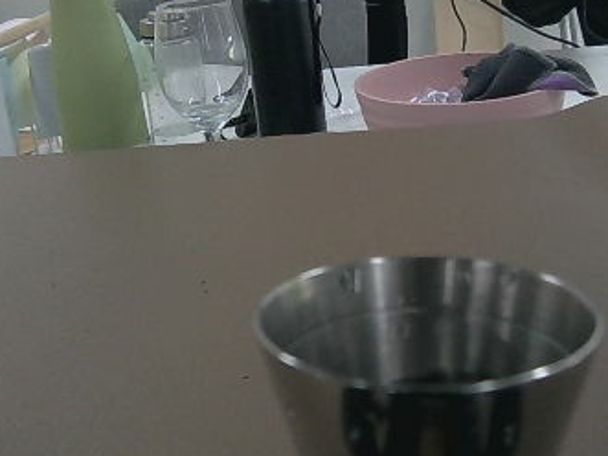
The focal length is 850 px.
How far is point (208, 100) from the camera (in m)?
0.708
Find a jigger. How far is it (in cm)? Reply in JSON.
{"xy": [425, 372], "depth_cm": 13.2}
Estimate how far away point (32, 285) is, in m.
0.430
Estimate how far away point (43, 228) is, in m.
0.502
